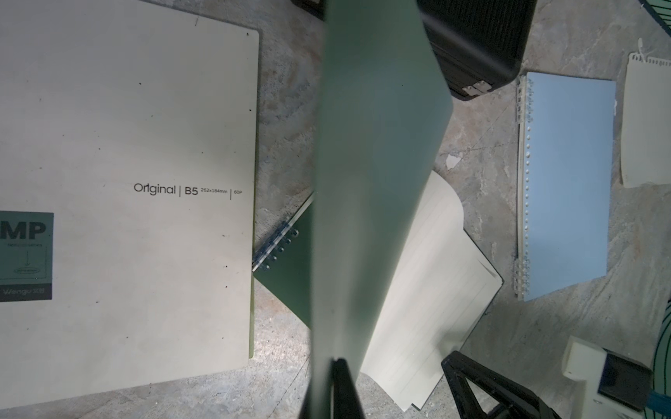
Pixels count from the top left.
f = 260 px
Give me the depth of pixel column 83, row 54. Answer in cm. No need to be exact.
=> around 18 cm
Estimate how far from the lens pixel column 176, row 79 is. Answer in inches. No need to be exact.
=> around 8 in
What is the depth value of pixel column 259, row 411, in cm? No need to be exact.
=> around 24 cm
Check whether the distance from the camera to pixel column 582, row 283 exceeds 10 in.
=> yes
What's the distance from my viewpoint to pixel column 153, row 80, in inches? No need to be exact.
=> around 8 in
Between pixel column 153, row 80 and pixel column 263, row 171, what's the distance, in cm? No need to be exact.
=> around 10 cm
